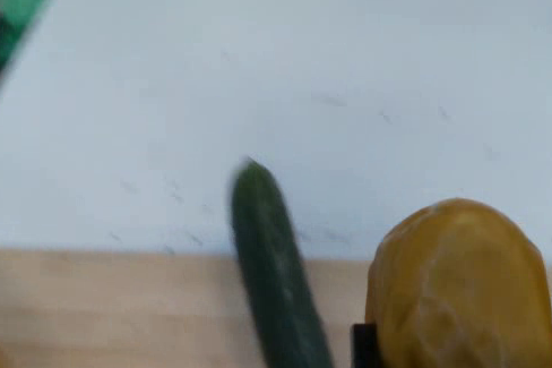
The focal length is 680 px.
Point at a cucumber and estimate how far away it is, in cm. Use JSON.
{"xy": [275, 281], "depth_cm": 41.3}
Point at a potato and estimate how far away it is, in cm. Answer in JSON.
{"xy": [465, 327], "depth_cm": 15.1}
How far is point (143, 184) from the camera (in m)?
0.518
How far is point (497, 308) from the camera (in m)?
0.154
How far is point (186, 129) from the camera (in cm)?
53.9
